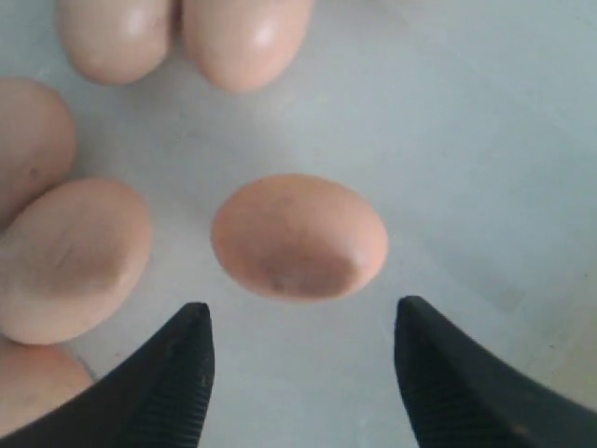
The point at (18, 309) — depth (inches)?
5.4 inches

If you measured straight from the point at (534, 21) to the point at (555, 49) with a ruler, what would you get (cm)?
1.4 centimetres

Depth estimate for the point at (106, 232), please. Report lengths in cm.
14.2 centimetres

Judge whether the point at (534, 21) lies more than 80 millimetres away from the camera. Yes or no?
Yes

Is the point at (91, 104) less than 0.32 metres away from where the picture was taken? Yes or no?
Yes

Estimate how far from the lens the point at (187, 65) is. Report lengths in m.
0.184 metres

